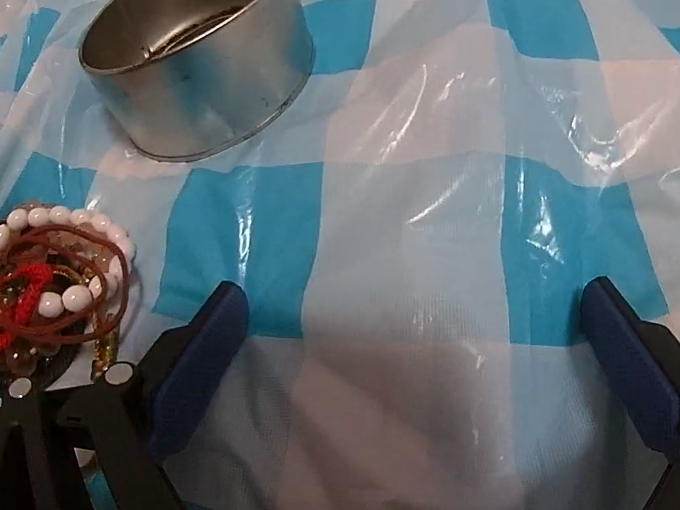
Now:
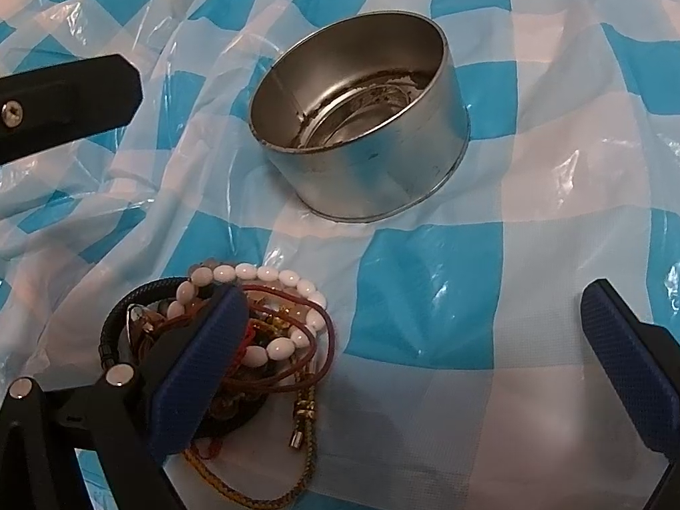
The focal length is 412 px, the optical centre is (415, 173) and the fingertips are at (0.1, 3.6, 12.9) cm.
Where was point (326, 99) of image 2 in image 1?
[175, 36]
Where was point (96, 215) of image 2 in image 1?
out of view
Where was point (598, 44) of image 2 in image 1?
out of view
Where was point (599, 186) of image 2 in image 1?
[444, 127]
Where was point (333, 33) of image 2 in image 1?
out of view
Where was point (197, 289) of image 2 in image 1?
[12, 233]
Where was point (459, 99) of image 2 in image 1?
[303, 31]
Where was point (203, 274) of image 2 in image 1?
[19, 216]
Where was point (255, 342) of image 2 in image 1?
[51, 288]
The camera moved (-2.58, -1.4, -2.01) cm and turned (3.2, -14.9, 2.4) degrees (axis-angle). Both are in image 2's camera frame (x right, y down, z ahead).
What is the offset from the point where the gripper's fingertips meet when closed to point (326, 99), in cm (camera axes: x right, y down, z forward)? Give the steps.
Match in image 1: (175, 36)
Lens distortion: too large to triangulate
Estimated depth ≈ 21.8 cm
Right of the camera = (x − centre x) × depth ÷ focal length = (326 − 415) × 21.8 ÷ 412 = -4.7 cm
Down from the camera = (y − centre y) × depth ÷ focal length = (99 − 173) × 21.8 ÷ 412 = -3.9 cm
Offset = (right, down, depth) − fingertips = (-4.7, -3.9, 21.8) − (0.1, 3.6, 12.9) = (-4.8, -7.5, 8.9) cm
Between the fingers? no
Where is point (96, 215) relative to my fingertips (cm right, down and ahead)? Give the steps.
Match in image 1: out of view, so can't triangulate
Estimated depth ≈ 20.3 cm
Right of the camera ≈ -20.3 cm
Down from the camera ≈ 2.7 cm
Offset = (right, down, depth) − fingertips = (-20.3, 2.7, 20.3) − (0.1, 3.6, 12.9) = (-20.4, -0.9, 7.4) cm
Between the fingers? no
